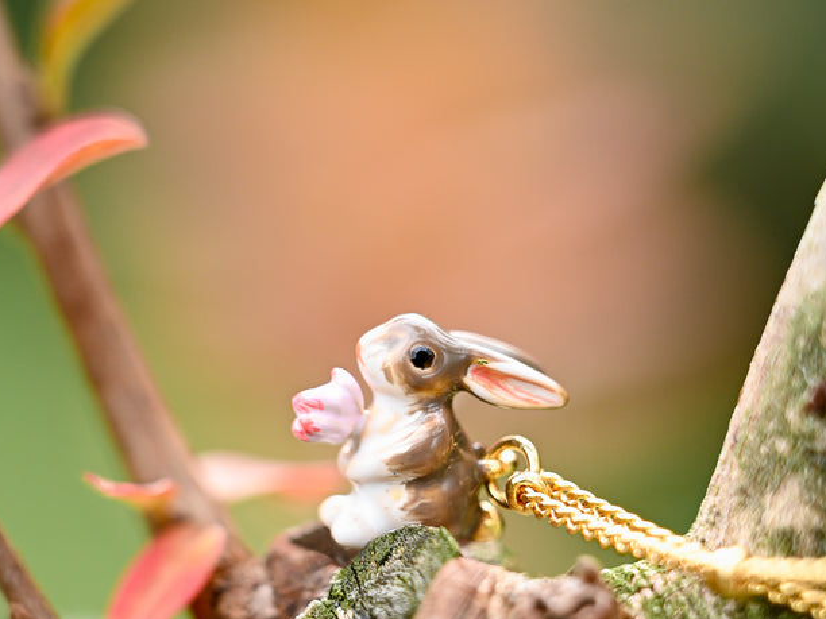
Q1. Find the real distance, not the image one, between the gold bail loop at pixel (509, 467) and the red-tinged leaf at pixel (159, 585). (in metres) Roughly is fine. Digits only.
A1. 0.03

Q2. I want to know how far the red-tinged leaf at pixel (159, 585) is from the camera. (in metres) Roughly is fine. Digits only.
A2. 0.13

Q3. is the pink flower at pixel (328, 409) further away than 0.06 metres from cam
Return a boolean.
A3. True

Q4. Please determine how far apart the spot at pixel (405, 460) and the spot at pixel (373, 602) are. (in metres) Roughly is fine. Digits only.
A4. 0.01

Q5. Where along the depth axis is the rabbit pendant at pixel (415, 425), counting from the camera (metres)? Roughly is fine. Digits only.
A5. 0.11

